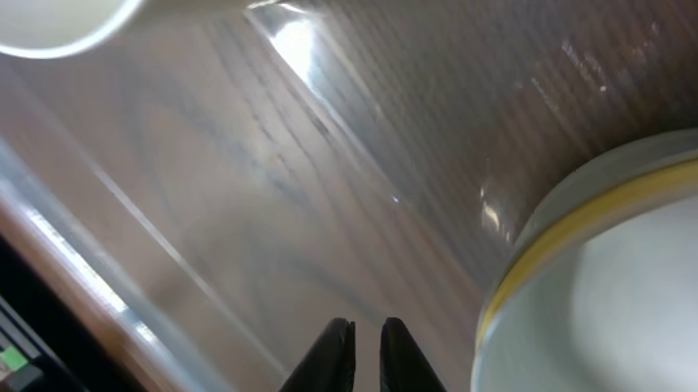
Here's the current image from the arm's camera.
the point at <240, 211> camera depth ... 0.19 m
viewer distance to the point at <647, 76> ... 0.12 m
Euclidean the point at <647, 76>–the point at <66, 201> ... 0.26 m
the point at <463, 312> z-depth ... 0.17 m
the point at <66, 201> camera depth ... 0.23 m
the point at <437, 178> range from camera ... 0.15 m
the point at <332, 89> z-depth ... 0.15 m
